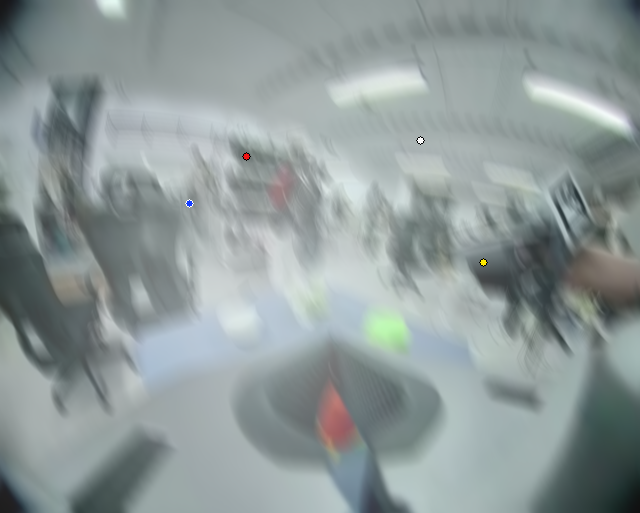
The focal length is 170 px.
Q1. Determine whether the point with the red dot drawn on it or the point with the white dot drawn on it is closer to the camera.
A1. That would be the point with the red dot drawn on it.

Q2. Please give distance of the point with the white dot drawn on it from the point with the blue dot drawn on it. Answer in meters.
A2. Roughly 5.14 m in a straight line.

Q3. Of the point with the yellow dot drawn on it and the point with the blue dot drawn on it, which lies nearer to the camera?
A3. The point with the yellow dot drawn on it is nearer the lens.

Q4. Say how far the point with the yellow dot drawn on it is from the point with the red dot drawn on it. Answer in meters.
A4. My estimate is 2.72 m.

